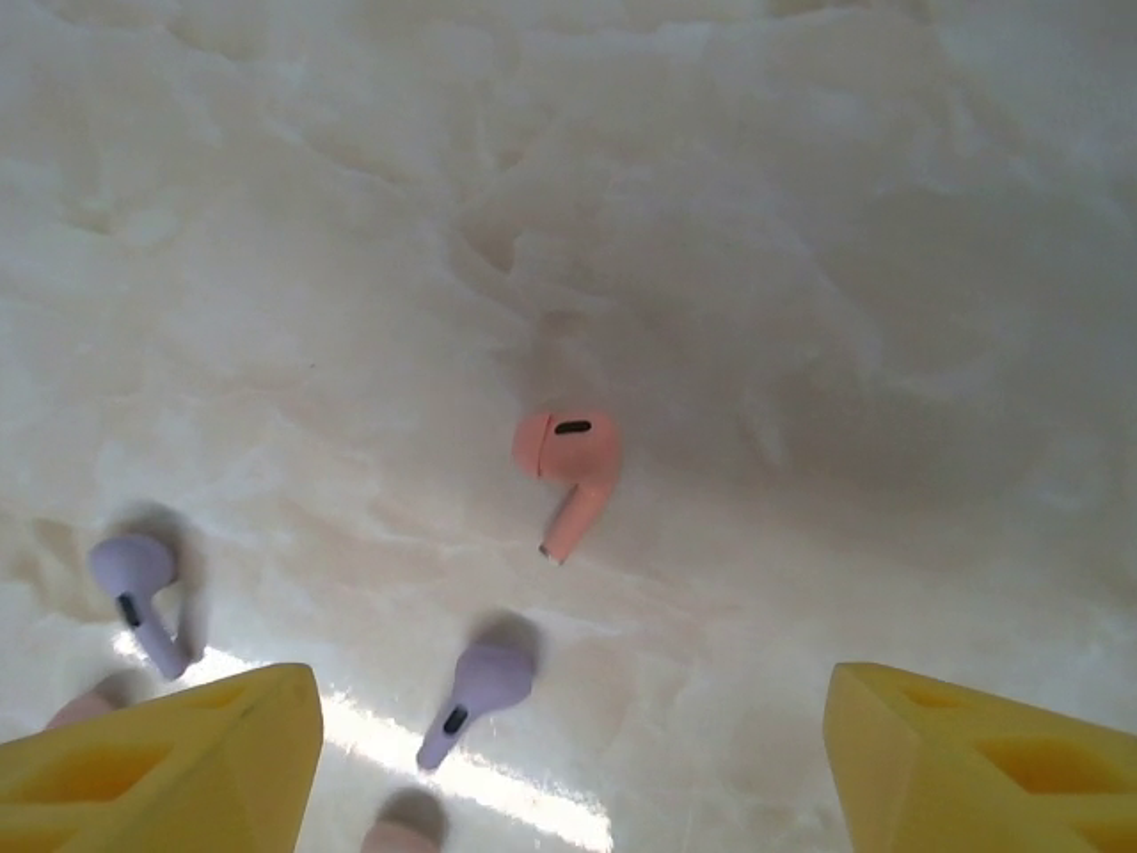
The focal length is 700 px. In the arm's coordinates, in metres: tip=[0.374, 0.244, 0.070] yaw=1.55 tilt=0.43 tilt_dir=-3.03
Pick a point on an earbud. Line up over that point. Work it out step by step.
Earbud: at (571, 448)
Where the gripper would land: (587, 591)
Gap right in the image ≈ -0.002 m
Gap up in the image ≈ 0.032 m
Image right, in the arm's axes = (cos(yaw), sin(yaw)) = (cos(1.55), sin(1.55)) = (0.021, 1.000)
Image up, in the arm's axes = (-sin(yaw), cos(yaw)) = (-1.000, 0.021)
Move = gap right × image right + gap up × image up = -0.002 × (0.021, 1.000) + 0.032 × (-1.000, 0.021) = (-0.032, -0.001) m
Target = tip + move = (0.374, 0.244) + (-0.032, -0.001) = (0.342, 0.243) m
Distance to move = √((-0.032)² + (-0.001)²) = 0.032 m
Lined up before moving (within 0.02 m)? 0.032 ≥ 0.02, so no
